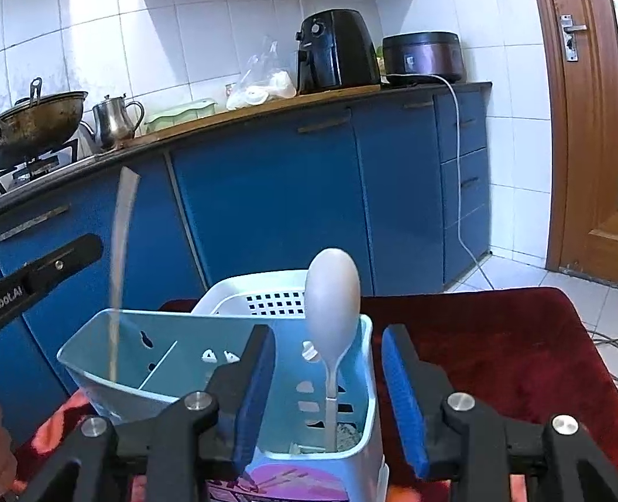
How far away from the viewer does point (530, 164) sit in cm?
121.6

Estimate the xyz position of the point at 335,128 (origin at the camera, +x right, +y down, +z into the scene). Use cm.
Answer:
(6.1, -29.6, 83.2)

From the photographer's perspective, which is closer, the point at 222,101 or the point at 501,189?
the point at 222,101

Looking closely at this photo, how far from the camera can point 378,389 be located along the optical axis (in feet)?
0.984

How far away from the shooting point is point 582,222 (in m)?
1.113

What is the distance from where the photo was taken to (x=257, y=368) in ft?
0.320

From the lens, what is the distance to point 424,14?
1.275 metres

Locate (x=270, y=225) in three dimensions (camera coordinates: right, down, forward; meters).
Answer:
(-0.085, -0.056, 0.791)

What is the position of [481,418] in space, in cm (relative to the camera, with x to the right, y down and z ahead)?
(3.9, 3.8, 6.9)

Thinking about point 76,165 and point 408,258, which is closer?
point 76,165

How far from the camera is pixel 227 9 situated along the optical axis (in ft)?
3.437

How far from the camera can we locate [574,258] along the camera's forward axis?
118.9cm

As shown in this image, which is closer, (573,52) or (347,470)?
(347,470)

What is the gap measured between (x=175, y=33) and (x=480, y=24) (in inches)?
45.50

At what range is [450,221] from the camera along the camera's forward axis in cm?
124.7

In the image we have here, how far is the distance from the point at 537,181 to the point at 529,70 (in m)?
0.449

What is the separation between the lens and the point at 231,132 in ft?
2.233

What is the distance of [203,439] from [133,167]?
61.8 centimetres

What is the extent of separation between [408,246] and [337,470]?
102.4cm

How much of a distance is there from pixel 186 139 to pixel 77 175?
215 mm

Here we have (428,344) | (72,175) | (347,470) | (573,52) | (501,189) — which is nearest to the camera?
(347,470)

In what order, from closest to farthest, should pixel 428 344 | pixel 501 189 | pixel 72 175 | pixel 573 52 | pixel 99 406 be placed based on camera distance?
pixel 99 406
pixel 428 344
pixel 72 175
pixel 573 52
pixel 501 189

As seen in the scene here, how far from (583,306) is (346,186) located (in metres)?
1.012
